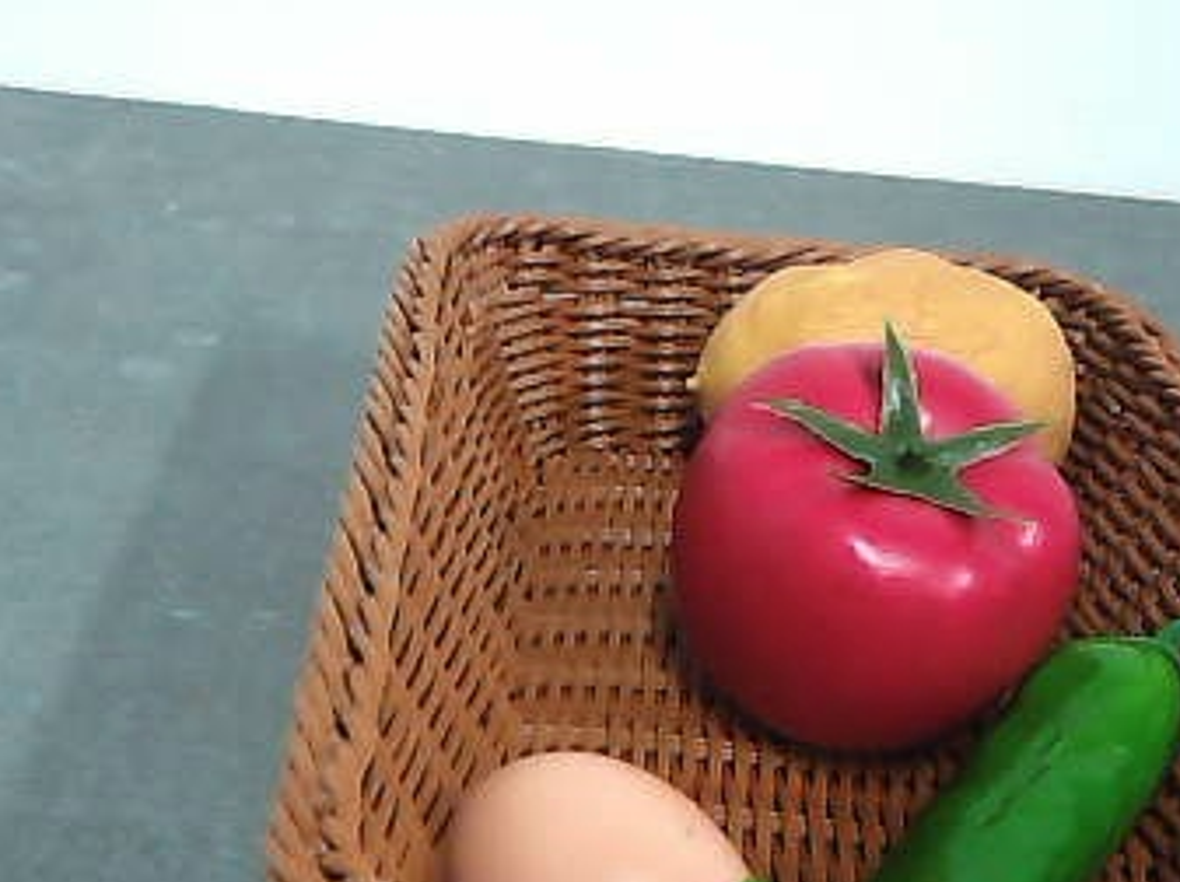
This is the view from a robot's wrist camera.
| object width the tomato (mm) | 82 |
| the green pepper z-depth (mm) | 289 |
